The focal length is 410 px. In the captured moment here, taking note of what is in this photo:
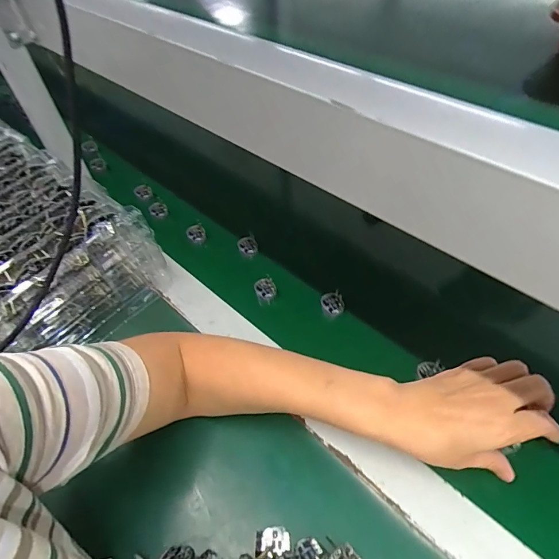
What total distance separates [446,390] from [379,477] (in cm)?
10.3

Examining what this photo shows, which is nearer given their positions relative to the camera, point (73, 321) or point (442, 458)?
point (442, 458)

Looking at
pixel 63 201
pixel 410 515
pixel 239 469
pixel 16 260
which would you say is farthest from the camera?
pixel 63 201

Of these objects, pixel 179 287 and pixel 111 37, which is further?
pixel 179 287

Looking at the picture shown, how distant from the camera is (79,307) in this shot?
45.7 centimetres

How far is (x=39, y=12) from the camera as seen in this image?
41.7cm

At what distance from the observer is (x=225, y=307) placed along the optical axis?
50.7 centimetres

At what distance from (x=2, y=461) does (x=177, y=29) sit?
13.84 inches

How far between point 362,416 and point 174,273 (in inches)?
12.63

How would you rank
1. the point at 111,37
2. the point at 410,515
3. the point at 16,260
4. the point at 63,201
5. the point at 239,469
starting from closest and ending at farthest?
the point at 111,37
the point at 410,515
the point at 239,469
the point at 16,260
the point at 63,201

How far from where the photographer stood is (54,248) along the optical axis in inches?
17.72

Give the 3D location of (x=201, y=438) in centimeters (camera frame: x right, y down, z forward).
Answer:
(-7.7, 15.7, 40.3)

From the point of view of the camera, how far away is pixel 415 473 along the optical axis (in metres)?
0.371

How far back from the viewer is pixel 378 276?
0.784 metres

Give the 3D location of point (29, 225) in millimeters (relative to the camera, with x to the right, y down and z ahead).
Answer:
(-290, -63, 476)

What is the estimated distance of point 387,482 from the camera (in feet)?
1.208

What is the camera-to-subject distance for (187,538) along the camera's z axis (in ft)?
1.180

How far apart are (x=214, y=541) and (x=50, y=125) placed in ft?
1.716

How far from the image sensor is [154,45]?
0.292 metres

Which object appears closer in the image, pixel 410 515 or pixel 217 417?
pixel 410 515

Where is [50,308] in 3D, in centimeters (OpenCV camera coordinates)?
(-24.4, 3.1, 43.7)

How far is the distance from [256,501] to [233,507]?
22 mm

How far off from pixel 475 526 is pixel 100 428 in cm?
31.5
